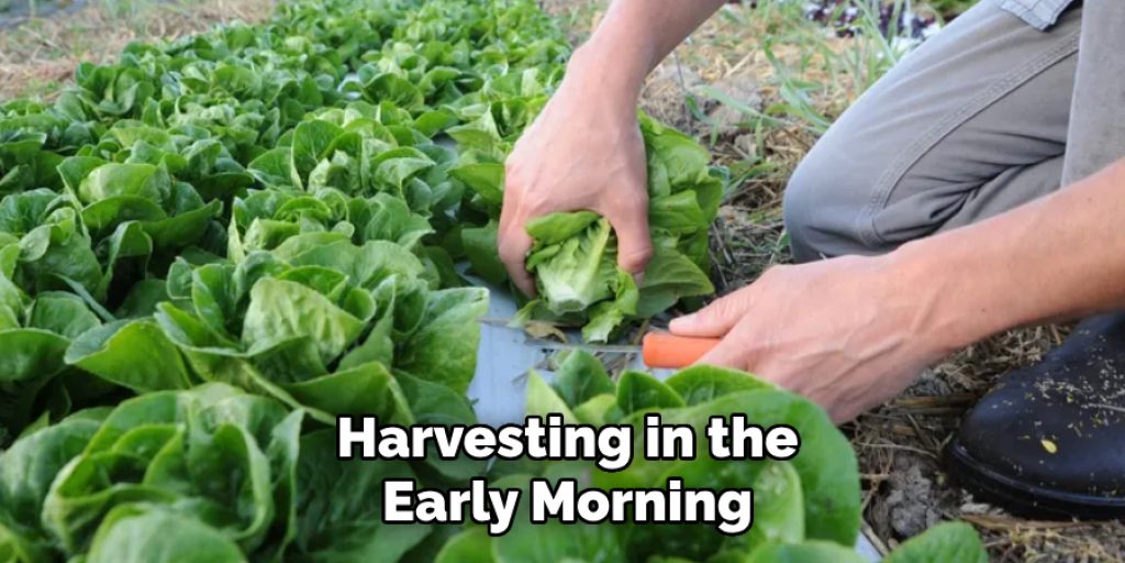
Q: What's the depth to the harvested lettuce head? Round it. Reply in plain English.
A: 1.03 metres or so.
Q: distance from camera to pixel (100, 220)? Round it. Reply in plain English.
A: The depth is 0.99 metres.
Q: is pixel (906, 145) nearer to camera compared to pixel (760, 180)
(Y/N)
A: Y
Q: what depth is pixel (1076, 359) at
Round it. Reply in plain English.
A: It's roughly 1.01 metres from the lens.
